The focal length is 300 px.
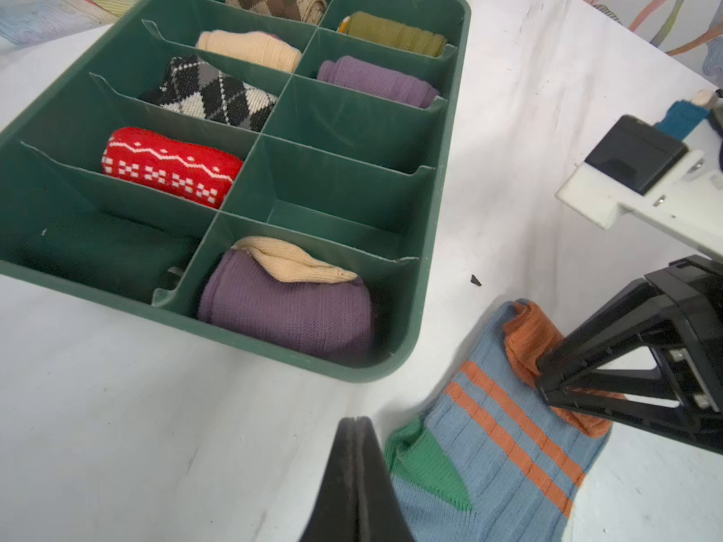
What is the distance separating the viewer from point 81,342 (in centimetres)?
20.0

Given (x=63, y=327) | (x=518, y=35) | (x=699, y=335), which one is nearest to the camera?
(x=699, y=335)

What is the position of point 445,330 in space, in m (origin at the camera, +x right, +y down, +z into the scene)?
(0.062, 0.041, 0.227)

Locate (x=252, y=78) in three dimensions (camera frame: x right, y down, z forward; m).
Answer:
(-0.082, -0.137, 0.226)

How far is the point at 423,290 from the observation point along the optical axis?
0.145m

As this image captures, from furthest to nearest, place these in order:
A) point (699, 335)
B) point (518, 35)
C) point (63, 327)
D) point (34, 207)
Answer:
point (518, 35)
point (63, 327)
point (34, 207)
point (699, 335)

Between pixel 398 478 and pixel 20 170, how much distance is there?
0.889ft

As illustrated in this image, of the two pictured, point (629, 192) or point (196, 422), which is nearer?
point (629, 192)

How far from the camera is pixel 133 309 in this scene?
0.424 feet

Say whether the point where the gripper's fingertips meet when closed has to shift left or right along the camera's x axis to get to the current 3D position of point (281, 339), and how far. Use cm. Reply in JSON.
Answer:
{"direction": "left", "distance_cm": 3.9}

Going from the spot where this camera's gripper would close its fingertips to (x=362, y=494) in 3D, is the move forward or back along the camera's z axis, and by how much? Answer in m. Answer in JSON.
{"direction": "back", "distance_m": 0.028}

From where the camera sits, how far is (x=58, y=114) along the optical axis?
176 mm

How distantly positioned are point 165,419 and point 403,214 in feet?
0.656

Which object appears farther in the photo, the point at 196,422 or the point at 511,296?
the point at 511,296

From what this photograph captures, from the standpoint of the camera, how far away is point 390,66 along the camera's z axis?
0.246 m

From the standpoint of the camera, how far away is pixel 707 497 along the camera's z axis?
0.655 feet

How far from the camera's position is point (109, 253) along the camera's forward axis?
0.543 feet

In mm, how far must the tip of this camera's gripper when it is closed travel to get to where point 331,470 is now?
23

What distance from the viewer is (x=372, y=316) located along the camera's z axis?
171 millimetres

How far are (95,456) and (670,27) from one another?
0.780 metres

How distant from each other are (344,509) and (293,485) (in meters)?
0.143

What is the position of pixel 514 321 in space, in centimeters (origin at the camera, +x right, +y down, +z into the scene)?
(11.1, 3.5, 22.5)

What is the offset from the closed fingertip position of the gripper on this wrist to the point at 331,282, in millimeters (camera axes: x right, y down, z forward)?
(-16, -43, 85)

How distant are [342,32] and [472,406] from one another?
11.77 inches

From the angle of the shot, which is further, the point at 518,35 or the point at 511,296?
the point at 518,35

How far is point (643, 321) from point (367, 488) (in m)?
0.154

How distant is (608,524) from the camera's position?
0.622 feet
